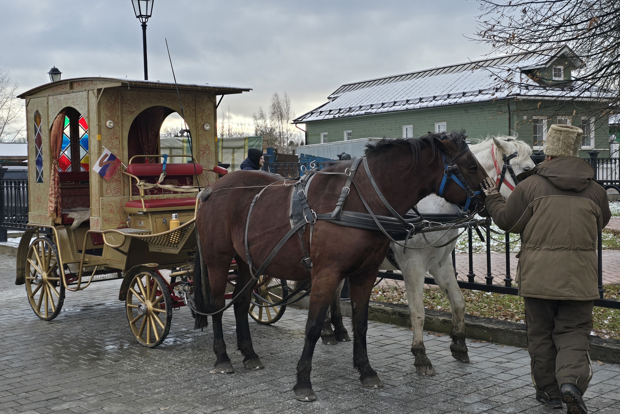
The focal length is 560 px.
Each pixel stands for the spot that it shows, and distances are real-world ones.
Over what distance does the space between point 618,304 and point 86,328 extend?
5.82m

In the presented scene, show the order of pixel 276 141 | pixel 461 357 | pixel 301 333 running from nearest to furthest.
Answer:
pixel 461 357 < pixel 301 333 < pixel 276 141

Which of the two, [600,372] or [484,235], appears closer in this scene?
[600,372]

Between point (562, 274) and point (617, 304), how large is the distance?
195 centimetres

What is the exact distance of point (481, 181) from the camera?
4359 millimetres

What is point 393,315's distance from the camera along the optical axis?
6.73m

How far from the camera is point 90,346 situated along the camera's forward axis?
603cm

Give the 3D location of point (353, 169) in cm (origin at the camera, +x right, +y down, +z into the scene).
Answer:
(35, -31, 456)

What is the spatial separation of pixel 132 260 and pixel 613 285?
20.4ft

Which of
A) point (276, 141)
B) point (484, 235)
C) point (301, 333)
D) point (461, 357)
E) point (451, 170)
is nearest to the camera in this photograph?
point (451, 170)

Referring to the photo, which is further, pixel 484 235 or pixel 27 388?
pixel 484 235

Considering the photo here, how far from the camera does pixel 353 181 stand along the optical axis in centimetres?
454

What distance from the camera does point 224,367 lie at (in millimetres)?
5172

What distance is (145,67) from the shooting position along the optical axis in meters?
9.07

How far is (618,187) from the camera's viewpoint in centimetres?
545

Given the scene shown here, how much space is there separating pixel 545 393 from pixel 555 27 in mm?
4638

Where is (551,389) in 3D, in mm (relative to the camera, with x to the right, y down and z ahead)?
(1716, 1296, 3988)

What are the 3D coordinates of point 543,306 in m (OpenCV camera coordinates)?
(1.63, 0.69, 3.90)

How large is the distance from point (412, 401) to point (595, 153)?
696 cm

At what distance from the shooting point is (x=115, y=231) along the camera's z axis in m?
6.11

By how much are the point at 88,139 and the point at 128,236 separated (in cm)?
178

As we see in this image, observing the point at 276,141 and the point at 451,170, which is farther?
the point at 276,141

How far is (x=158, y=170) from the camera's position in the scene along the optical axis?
650 cm
